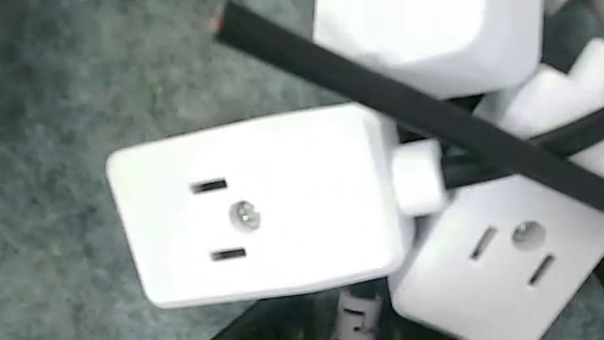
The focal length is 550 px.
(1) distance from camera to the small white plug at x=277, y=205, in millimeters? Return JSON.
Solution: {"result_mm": 91}
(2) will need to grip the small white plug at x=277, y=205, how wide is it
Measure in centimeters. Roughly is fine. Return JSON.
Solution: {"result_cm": 3}
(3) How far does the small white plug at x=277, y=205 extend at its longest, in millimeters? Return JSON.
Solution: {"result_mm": 48}
